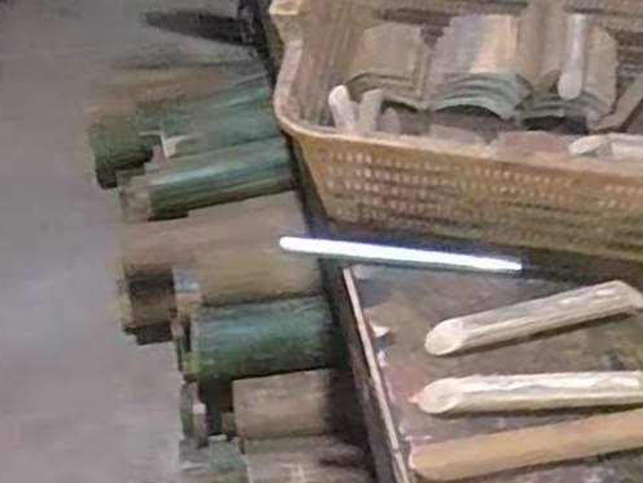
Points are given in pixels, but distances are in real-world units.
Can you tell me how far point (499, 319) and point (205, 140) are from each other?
31.31 inches

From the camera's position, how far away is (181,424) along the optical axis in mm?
1212

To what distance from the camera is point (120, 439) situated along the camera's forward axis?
1220mm

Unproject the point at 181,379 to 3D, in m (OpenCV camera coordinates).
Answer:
(-0.189, 0.186, 1.184)

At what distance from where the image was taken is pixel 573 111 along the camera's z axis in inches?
27.55

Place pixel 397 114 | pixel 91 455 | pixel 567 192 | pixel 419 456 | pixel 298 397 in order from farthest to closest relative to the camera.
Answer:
pixel 91 455
pixel 298 397
pixel 397 114
pixel 567 192
pixel 419 456

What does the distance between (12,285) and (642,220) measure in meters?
0.959

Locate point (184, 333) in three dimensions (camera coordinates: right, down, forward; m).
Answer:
(-0.186, 0.124, 1.190)

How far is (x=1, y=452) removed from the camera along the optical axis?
119.6cm

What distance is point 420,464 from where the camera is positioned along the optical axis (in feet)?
1.715

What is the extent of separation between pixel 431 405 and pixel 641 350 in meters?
0.147

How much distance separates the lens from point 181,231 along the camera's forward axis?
1.267m

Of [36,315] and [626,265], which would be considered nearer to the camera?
[626,265]

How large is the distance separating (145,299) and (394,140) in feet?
2.458

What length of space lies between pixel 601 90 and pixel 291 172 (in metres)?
0.584

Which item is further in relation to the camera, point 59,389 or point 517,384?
point 59,389

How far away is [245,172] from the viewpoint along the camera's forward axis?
126.6 centimetres

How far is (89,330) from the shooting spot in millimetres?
1247

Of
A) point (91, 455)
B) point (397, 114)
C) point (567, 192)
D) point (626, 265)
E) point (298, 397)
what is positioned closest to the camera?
point (567, 192)

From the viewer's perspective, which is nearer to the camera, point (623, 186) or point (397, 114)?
point (623, 186)

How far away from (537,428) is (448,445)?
55 millimetres

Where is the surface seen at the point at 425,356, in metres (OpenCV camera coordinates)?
(0.066, 0.073, 0.565)

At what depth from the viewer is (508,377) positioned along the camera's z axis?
0.559 meters
